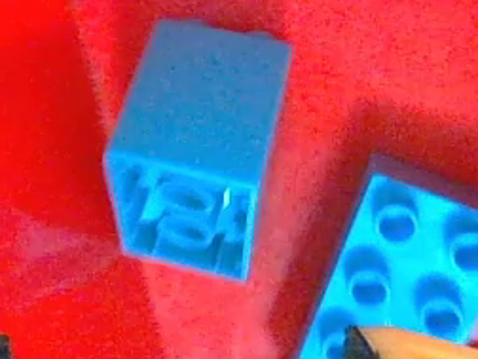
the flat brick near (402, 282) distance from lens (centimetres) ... 16.0
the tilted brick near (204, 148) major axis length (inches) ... 2.1
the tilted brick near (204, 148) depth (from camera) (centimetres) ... 15.0
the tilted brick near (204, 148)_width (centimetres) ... 3.2
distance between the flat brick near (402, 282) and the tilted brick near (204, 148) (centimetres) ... 5.4
